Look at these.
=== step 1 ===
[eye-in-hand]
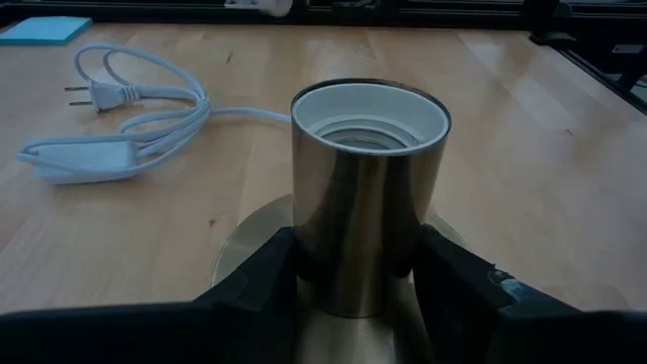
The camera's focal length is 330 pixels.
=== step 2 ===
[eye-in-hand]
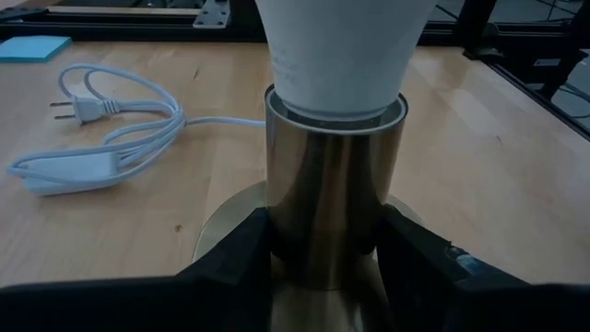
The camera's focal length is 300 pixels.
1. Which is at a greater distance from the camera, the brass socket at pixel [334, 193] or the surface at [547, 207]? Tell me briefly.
The surface at [547, 207], by depth.
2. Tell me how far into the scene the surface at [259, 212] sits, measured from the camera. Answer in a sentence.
I'd estimate 3.9 inches.
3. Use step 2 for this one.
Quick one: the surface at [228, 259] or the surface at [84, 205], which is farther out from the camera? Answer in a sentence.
I'd go with the surface at [84, 205].
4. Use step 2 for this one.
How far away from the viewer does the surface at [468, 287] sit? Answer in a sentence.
The surface at [468, 287] sits about 2.2 inches away.
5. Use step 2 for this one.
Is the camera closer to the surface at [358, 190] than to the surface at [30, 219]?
yes
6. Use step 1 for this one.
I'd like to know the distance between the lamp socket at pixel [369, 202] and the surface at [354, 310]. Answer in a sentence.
It's about 1.5 inches.
